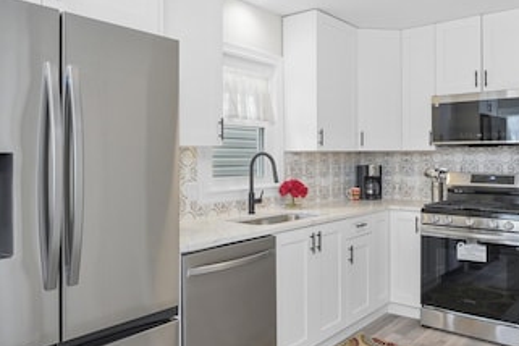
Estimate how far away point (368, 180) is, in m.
4.281
